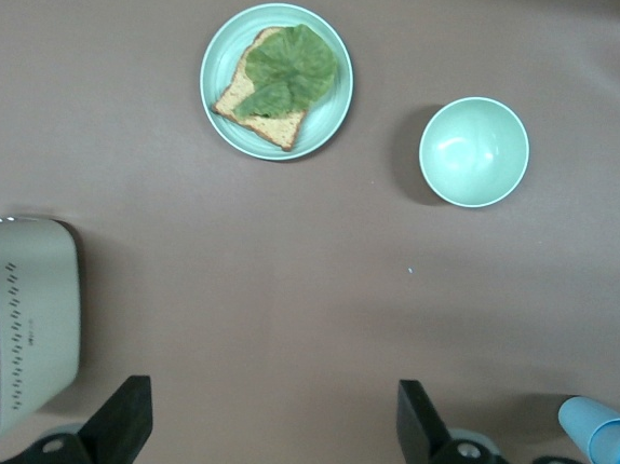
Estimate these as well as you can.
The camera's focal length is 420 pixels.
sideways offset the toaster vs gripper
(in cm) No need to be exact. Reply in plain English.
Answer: Relative to the jaws, the side-to-side position of the toaster is 31 cm to the left.
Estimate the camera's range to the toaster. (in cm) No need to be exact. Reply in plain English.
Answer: The estimated depth of the toaster from the camera is 46 cm.
